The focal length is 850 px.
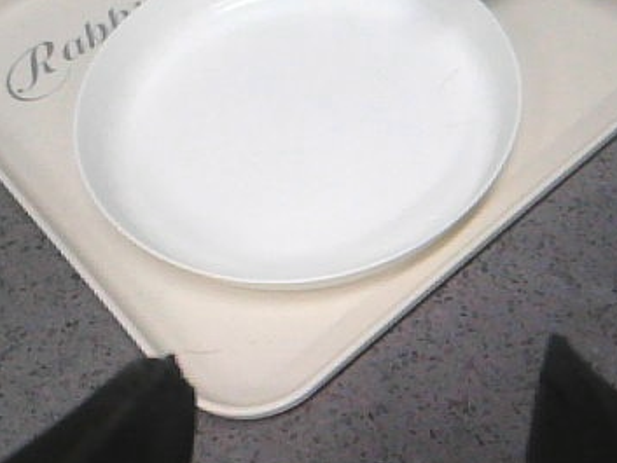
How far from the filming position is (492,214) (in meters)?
0.33

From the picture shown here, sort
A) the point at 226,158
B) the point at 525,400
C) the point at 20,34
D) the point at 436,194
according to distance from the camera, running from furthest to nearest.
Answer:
the point at 20,34
the point at 226,158
the point at 436,194
the point at 525,400

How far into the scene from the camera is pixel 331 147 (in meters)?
0.36

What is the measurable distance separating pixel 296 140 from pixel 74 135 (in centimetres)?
8.9

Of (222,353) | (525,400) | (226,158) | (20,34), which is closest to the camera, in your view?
(525,400)

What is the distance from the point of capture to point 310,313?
0.32 m

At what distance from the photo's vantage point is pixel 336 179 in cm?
34.8

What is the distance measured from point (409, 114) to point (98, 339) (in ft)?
0.51

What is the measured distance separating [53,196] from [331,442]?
15.9 centimetres

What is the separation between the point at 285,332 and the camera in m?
0.32

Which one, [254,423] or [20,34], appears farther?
[20,34]

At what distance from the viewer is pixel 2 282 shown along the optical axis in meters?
0.34

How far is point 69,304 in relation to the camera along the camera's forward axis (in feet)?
1.10

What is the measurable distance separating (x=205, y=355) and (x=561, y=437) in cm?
21.7

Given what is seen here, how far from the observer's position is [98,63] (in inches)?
14.78

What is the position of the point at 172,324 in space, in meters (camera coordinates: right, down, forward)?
(-0.050, 0.034, 0.322)

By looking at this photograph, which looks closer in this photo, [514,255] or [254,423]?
[254,423]

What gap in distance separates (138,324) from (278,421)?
0.07 meters

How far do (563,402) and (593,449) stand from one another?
0.01 m

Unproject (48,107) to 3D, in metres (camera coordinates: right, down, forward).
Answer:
(-0.116, -0.055, 0.392)

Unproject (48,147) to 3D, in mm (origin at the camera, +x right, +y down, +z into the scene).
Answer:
(-112, -36, 379)

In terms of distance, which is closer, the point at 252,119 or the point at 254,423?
the point at 254,423

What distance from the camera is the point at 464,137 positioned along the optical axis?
1.147 feet
